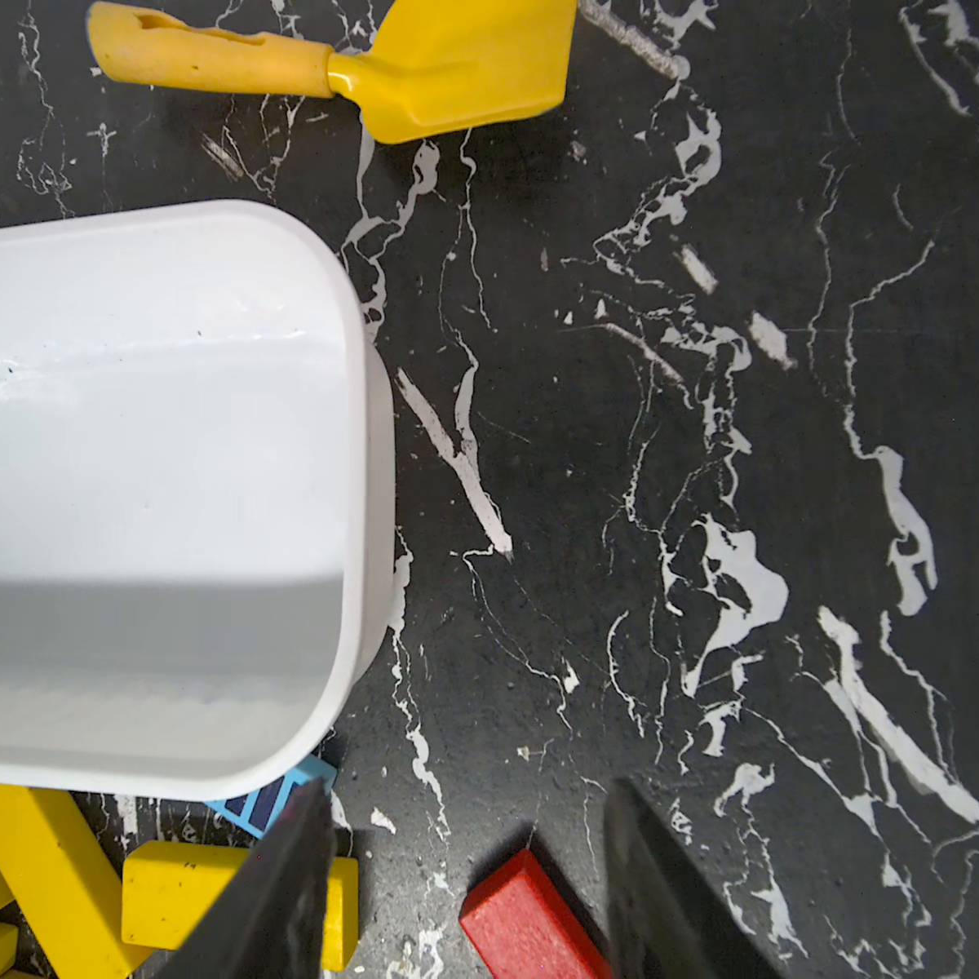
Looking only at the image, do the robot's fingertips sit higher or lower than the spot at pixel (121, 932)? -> higher
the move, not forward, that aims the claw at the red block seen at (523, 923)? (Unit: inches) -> 0.7 inches to the right / 4.3 inches down
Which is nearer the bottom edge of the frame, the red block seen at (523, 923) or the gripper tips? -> the red block seen at (523, 923)
